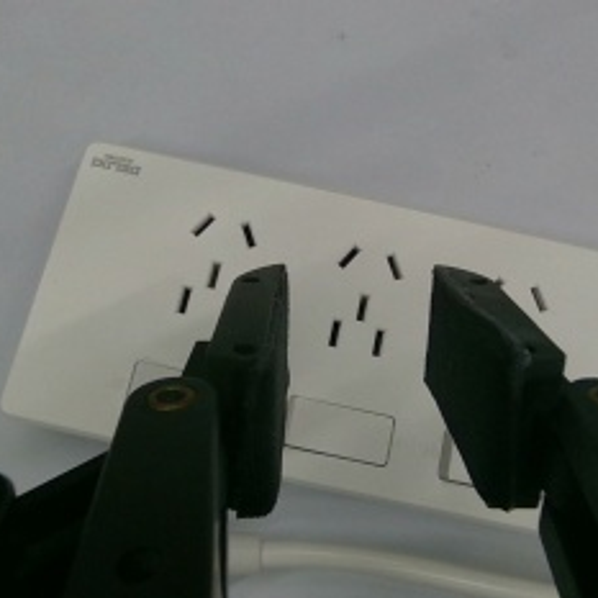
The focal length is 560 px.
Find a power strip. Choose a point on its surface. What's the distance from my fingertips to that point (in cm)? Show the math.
Where the fingertips would meet: at (368, 345), depth ~ 11.4 cm
Power strip: at (175, 224), depth ~ 16.5 cm
Ahead = object depth - fingertip depth = 16.5 - 11.4 = 5.1 cm
Right of the fingertips ~ -5.3 cm
Down from the fingertips ~ -3.2 cm
Straight-line distance = sqrt(ahead**2 + right**2 + down**2) = sqrt(5.1**2 + (-5.3)**2 + (-3.2)**2) = 8.0 cm
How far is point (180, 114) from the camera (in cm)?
20.0
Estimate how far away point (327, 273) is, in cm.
16.4
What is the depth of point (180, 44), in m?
0.206
